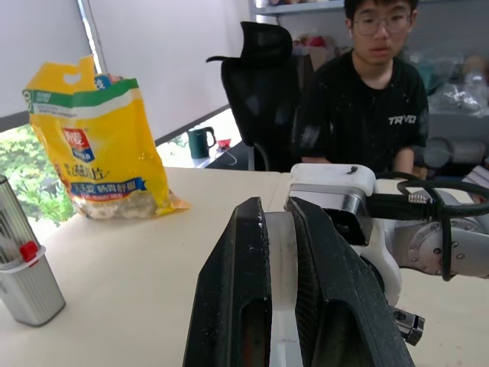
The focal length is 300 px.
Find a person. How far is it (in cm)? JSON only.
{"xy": [374, 85], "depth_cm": 93.2}
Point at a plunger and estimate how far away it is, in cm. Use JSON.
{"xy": [282, 299], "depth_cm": 8.1}
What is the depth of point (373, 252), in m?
0.19
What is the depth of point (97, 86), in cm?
46.8
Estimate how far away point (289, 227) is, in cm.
8.6
